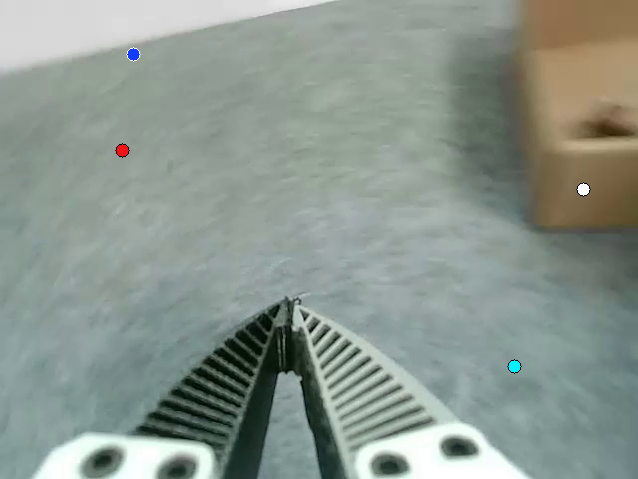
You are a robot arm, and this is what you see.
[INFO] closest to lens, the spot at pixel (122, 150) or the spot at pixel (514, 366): the spot at pixel (514, 366)
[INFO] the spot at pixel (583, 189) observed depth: 7.4 inches
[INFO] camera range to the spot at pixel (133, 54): 16.7 inches
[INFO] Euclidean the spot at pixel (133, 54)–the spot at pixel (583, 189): 15.7 inches
